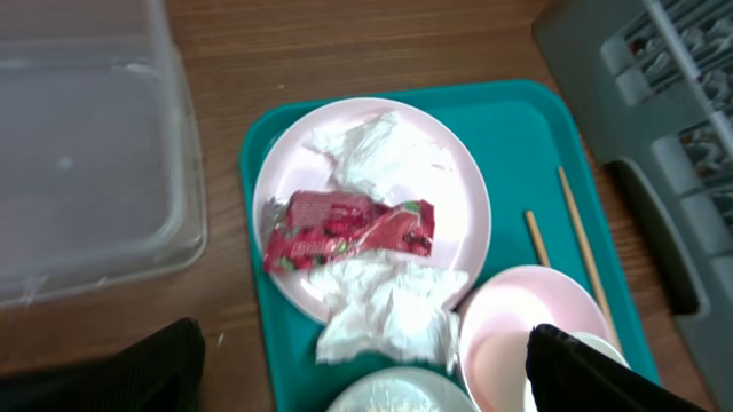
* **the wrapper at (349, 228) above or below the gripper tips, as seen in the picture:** Above.
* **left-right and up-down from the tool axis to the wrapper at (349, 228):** 0.012 m left, 0.059 m down.
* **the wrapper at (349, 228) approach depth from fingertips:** 0.162 m.
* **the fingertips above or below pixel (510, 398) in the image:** Above.
